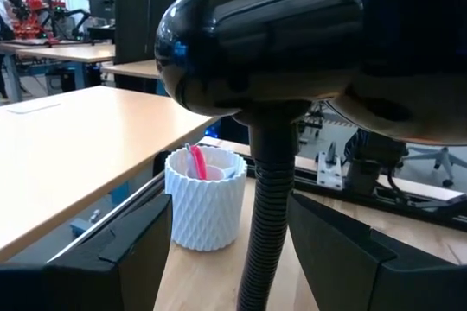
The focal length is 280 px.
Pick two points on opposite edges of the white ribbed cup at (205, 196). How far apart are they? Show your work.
Actual size ≈ 15.2 cm
Edge pixels: (205, 147), (205, 250)
Apparent size = 250 - 147 = 103 px
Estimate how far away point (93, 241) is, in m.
0.066
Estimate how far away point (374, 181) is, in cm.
53.2
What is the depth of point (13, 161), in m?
0.636
